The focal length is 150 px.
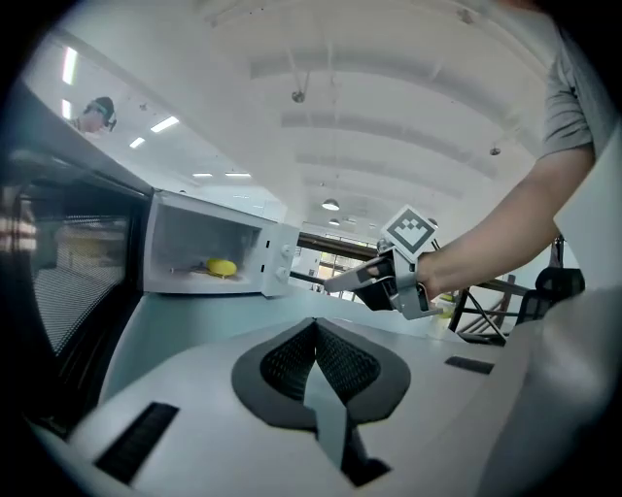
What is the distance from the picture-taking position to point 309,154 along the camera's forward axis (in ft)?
12.290

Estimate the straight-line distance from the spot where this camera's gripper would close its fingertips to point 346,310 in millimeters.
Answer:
476

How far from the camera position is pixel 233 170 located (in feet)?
14.194

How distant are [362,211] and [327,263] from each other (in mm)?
2994

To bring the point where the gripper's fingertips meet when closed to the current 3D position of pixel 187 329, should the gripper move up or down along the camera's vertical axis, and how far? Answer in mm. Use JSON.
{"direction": "down", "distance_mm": 105}

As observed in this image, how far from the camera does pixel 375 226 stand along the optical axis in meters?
6.494

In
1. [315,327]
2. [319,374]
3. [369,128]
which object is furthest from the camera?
[369,128]

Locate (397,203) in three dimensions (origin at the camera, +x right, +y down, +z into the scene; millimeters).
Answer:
(3189, -1661, 4891)

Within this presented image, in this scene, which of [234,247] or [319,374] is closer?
[319,374]

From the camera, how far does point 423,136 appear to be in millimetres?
2206

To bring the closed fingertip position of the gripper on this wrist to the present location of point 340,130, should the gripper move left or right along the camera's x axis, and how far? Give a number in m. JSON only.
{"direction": "right", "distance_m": 0.656}

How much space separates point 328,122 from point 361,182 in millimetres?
2312

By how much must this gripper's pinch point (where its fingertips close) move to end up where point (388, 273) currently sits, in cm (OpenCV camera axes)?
(10.5, -1.6, 8.9)

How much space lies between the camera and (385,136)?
259.2 cm

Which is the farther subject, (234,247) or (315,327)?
(234,247)

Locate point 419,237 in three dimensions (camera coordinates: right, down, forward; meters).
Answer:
(0.149, -0.015, 0.175)

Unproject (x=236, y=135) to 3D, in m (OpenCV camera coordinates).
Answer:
(-1.296, -1.965, 2.026)

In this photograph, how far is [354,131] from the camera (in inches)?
106.21

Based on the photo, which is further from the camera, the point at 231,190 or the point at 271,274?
the point at 231,190

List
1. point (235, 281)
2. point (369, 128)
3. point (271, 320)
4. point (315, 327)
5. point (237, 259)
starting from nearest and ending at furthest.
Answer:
point (315, 327)
point (271, 320)
point (235, 281)
point (237, 259)
point (369, 128)

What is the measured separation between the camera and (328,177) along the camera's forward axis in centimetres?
458.8

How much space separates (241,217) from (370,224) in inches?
270.71

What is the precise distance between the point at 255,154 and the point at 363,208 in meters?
4.554

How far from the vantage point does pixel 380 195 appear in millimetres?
4832

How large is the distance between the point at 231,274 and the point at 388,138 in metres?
3.877

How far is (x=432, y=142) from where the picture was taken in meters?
2.228

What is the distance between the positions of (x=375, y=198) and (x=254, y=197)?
455.0 cm
